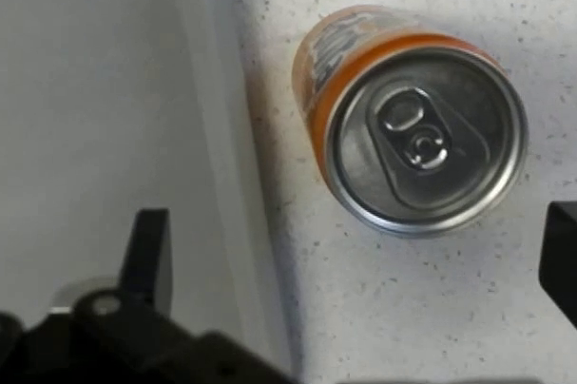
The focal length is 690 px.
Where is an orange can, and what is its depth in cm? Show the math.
Pixel: (408, 99)
Opposite edges: (313, 147), (509, 82)
Apparent span = √((509 - 313)² + (147 - 82)²) = 206 px
True span ≈ 5.4 cm
Depth = focal length × true span / apparent span = 690 × 5.4 / 206 = 18.1 cm
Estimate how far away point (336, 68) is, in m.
0.196
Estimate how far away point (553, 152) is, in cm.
29.2
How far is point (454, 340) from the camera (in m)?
0.319
